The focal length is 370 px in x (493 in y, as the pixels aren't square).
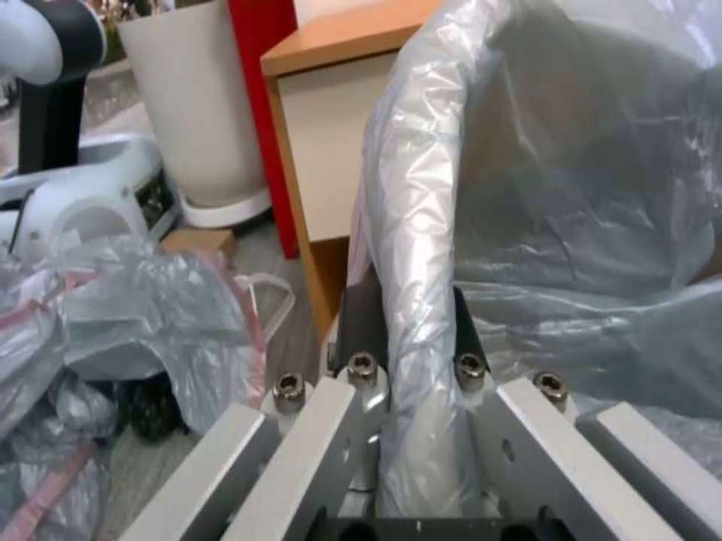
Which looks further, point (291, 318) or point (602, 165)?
point (291, 318)

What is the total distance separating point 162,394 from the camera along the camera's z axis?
24.40 inches

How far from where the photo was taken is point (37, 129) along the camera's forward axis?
1.072 metres

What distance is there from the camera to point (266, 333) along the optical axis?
2.621 feet

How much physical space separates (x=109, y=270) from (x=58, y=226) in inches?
17.05

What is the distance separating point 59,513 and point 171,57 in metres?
0.760

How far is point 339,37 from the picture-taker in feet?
1.212

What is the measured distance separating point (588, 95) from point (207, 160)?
1.021 meters

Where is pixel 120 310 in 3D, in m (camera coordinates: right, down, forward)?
(-0.401, 0.049, 0.611)

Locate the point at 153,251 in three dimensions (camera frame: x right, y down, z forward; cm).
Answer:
(-49.9, -3.8, 88.3)

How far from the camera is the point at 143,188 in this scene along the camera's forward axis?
112.2 centimetres

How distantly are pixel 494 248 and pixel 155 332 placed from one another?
594 mm

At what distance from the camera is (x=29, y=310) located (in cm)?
57.1

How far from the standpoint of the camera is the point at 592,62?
139mm

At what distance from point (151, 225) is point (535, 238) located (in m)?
1.217

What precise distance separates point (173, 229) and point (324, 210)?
99.9 centimetres

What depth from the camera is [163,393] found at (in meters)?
0.620

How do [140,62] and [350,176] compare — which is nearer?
[350,176]

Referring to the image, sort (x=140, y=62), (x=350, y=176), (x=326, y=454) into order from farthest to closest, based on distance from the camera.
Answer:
(x=140, y=62), (x=350, y=176), (x=326, y=454)

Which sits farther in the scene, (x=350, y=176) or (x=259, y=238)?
(x=259, y=238)

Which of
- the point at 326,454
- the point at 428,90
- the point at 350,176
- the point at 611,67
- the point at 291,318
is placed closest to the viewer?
the point at 326,454

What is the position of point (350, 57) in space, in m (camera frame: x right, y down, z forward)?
(-0.010, -0.157, 0.357)

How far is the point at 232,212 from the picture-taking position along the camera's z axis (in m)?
1.081
